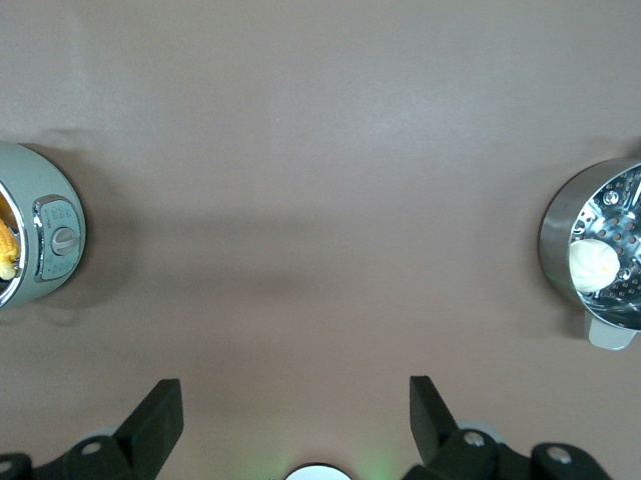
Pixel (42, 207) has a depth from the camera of 51.1 cm.
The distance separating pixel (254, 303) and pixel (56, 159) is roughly 38.4 cm.
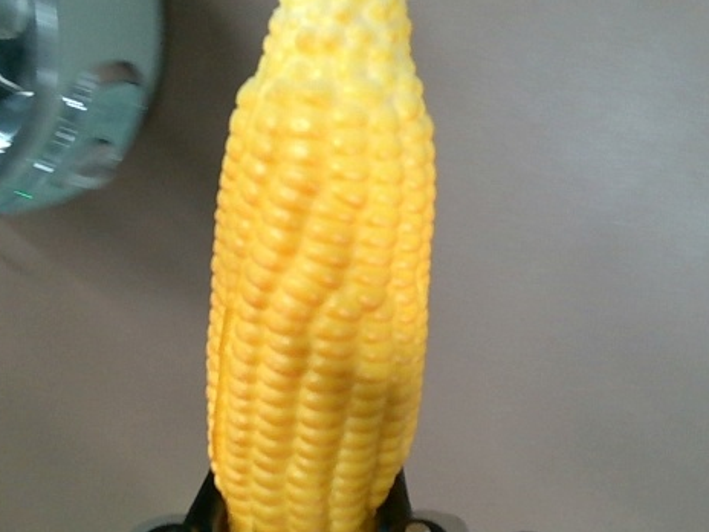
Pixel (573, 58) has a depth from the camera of 37.2 cm.
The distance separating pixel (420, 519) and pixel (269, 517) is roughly 3.1 cm.
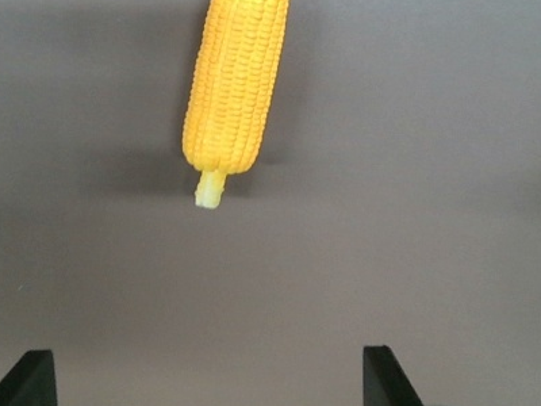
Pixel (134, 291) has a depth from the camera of 40.6 cm.
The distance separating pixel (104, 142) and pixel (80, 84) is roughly 4.3 cm.
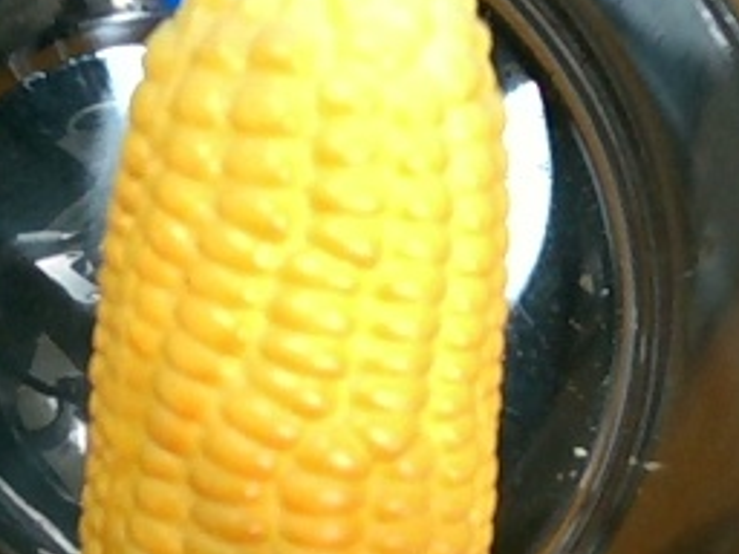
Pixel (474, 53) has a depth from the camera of 10.3 cm.
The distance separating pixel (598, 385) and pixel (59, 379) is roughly 11.6 cm.
